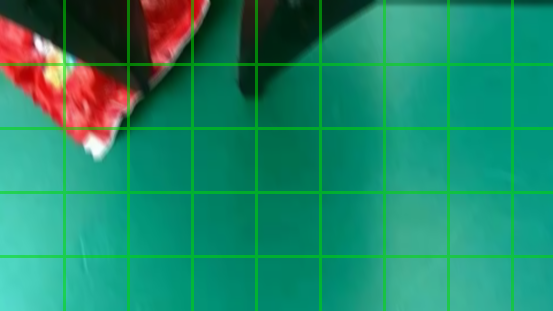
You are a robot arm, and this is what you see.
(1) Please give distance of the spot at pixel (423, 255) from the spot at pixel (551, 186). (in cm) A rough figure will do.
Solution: About 3cm.
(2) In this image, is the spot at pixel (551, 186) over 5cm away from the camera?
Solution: Yes.
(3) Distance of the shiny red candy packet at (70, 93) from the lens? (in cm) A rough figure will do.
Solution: About 11cm.
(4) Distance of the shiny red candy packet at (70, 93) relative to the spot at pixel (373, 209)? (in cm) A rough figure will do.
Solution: About 9cm.
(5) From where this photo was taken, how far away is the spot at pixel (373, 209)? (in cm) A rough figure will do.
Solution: About 9cm.
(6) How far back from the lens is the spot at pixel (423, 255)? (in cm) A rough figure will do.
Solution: About 9cm.
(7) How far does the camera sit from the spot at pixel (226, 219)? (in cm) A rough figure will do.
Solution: About 10cm.
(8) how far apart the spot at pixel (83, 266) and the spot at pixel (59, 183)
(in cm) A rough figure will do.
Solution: About 3cm.
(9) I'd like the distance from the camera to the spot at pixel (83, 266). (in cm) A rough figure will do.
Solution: About 10cm.
